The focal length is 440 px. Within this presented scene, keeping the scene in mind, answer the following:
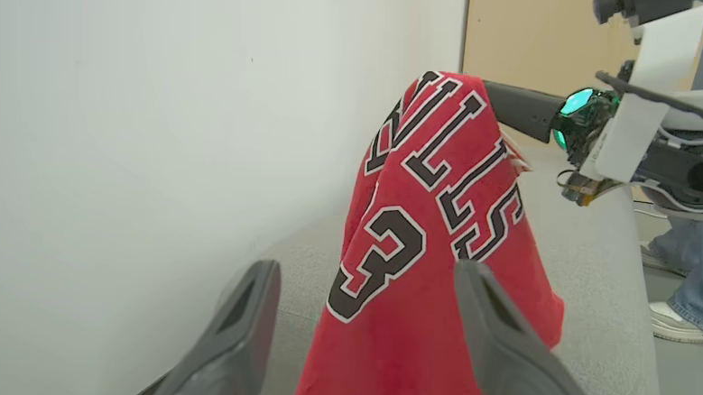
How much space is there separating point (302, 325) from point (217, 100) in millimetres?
526

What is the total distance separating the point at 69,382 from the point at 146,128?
16.75 inches

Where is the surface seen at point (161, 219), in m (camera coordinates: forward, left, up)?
(0.789, 0.339, -0.041)

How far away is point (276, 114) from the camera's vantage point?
1.027 m

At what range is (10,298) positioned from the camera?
589mm

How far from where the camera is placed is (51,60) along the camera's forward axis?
615 mm

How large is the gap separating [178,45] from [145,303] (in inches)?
17.83

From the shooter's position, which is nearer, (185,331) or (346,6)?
(185,331)

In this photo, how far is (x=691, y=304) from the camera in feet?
3.016

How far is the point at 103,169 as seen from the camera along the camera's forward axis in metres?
0.692

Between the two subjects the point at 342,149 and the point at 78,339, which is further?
the point at 342,149

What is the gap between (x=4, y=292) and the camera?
0.584 metres

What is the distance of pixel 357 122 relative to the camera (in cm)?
135.9

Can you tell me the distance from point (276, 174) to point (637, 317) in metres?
0.789

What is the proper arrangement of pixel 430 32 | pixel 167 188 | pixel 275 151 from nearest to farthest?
1. pixel 167 188
2. pixel 275 151
3. pixel 430 32

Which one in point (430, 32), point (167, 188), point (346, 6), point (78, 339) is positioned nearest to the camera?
point (78, 339)

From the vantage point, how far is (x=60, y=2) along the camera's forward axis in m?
0.614

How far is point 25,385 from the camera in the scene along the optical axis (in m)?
0.607

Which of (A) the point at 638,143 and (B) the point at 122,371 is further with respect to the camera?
(B) the point at 122,371

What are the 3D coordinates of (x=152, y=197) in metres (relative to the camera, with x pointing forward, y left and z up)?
(0.767, 0.343, -0.002)

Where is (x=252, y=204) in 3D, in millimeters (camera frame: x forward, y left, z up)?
(988, 221, -17)

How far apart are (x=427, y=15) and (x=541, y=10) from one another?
0.482 meters

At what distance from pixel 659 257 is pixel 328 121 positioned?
1.049 metres
